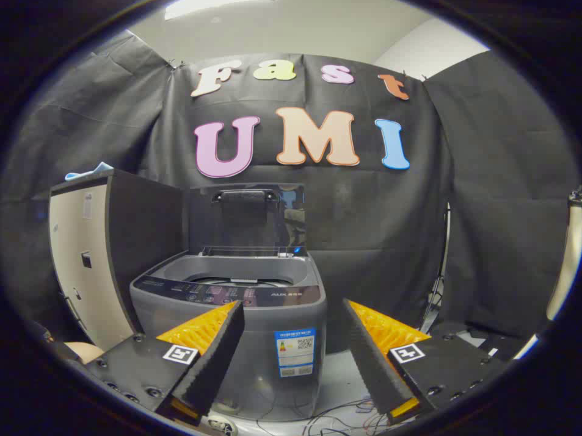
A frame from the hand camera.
In this photo, of pixel (167, 211) and pixel (419, 285), the more distant one is pixel (419, 285).
The distance between the lens and pixel (385, 212) is 77.0 centimeters.
Looking through the camera, pixel (424, 119) is about 80.1 centimeters away.
